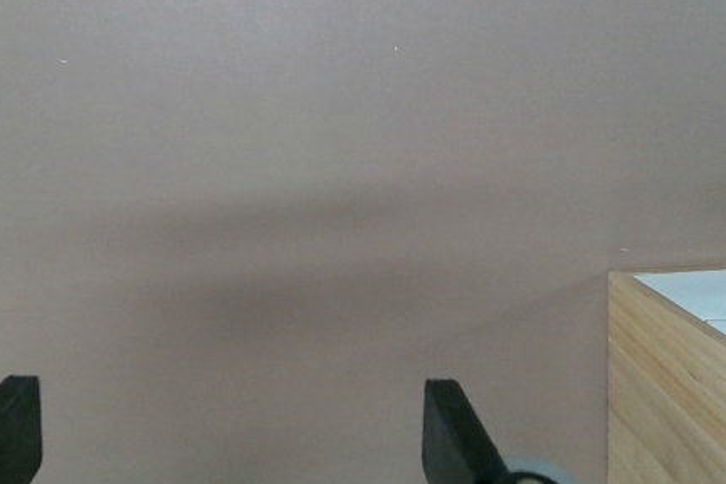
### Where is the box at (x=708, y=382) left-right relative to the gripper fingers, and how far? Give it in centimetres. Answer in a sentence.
The left-right offset of the box at (x=708, y=382) with respect to the end effector is 29.8 cm right.

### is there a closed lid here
No

